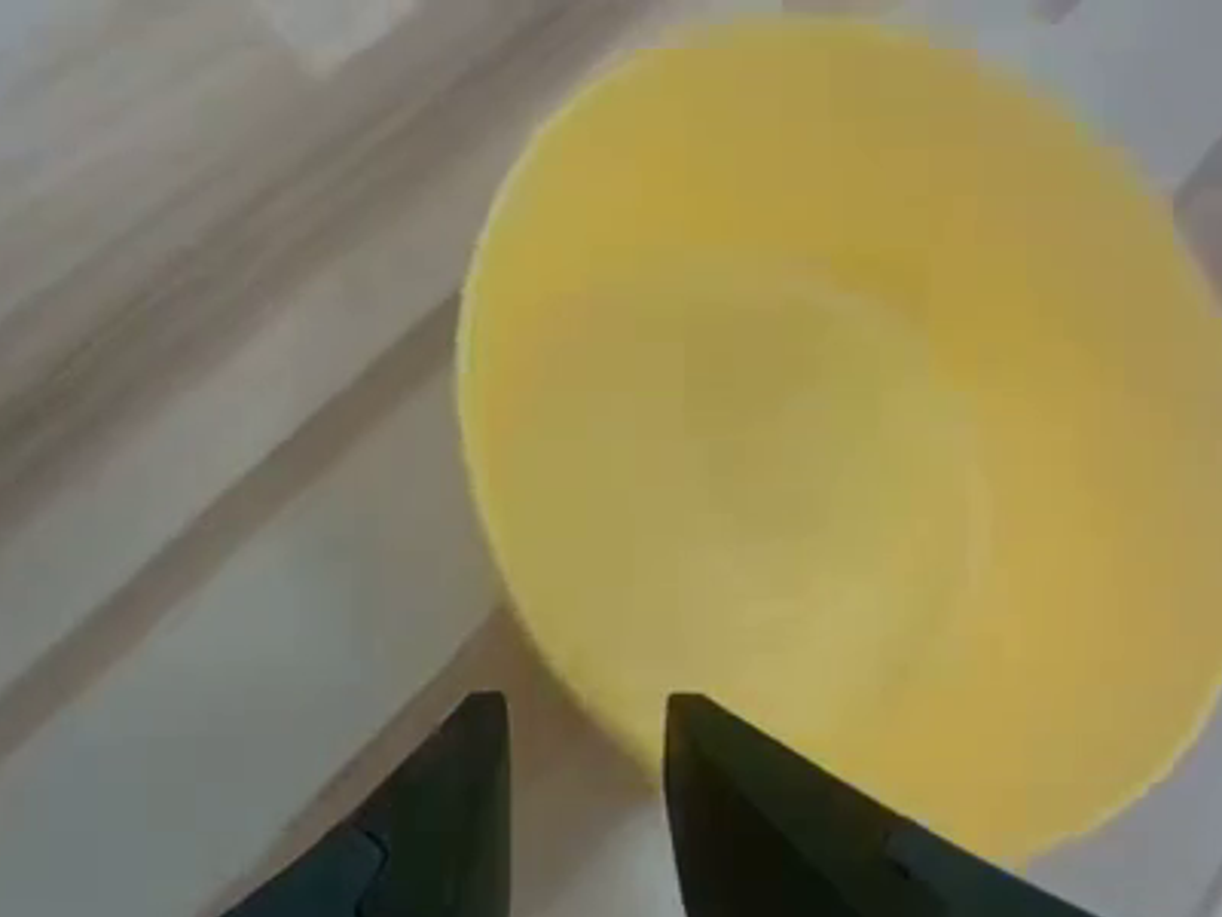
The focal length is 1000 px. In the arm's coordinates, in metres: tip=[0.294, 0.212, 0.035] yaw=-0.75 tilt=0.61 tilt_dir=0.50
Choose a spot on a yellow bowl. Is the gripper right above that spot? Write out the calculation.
Yellow bowl: pixel (866, 460)
Going straight down, the gripper lands at: (491, 742)
Offset right in the image ≈ 0.066 m
Offset up in the image ≈ 0.049 m
Image right, in the arm's axes = (cos(yaw), sin(yaw)) = (cos(-0.75), sin(-0.75)) = (0.732, -0.682)
Image up, in the arm's axes = (-sin(yaw), cos(yaw)) = (0.682, 0.732)
Move = offset right * image right + offset up * image up = 0.066 * (0.732, -0.682) + 0.049 * (0.682, 0.732) = (0.082, -0.009) m
New position = tip + move = (0.294, 0.212) + (0.082, -0.009) = (0.376, 0.203) m
Distance to move = sqrt(0.082^2 + (-0.009)^2) = 0.082 m
Lined up (within 0.02 m)? 0.082 >= 0.02, so no
